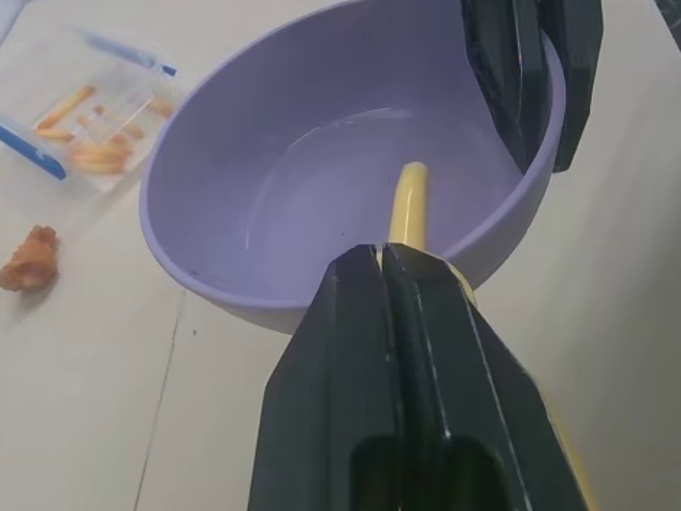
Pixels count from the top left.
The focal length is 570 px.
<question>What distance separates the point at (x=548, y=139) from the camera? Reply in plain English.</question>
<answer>That's 0.129 metres.</answer>
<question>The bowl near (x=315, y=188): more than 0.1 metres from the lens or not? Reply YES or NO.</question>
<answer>YES</answer>
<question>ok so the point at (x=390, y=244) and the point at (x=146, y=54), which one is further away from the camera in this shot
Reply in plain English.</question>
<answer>Probably the point at (x=146, y=54).</answer>
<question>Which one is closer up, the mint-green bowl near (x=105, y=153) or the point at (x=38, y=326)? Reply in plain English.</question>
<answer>I can't find the mint-green bowl in this picture.</answer>
